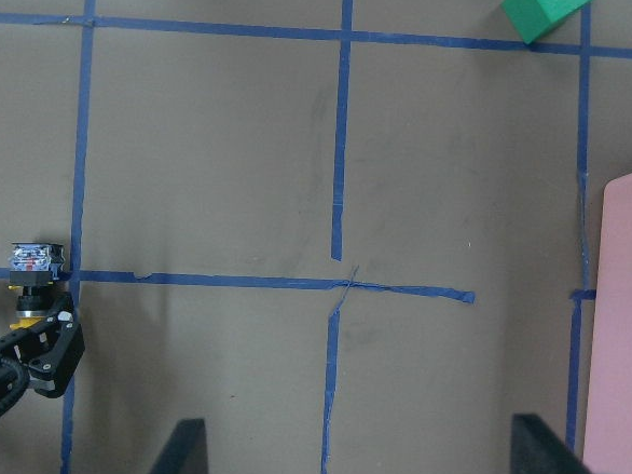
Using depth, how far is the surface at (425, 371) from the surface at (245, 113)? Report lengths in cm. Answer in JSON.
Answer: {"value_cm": 29.9}
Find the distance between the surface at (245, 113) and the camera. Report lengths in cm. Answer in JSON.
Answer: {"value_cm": 47.4}
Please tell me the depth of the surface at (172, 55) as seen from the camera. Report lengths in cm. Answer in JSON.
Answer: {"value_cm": 47.1}
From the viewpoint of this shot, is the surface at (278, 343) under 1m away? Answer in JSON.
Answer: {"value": true}
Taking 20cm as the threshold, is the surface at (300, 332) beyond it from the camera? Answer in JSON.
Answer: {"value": true}
